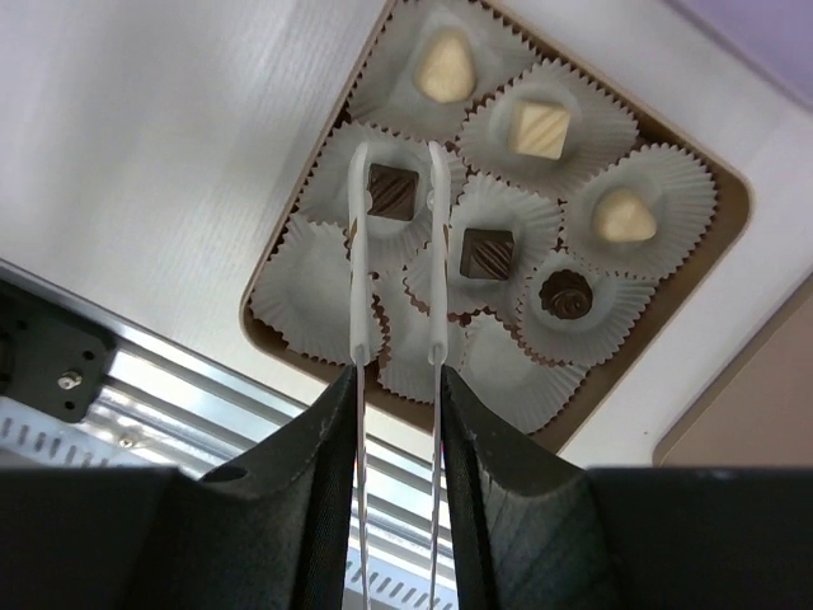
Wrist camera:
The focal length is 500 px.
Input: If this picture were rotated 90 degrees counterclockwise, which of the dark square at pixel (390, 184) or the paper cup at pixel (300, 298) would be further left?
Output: The dark square
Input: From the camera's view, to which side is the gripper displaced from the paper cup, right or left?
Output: Right
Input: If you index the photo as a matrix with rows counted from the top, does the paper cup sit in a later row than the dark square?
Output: Yes
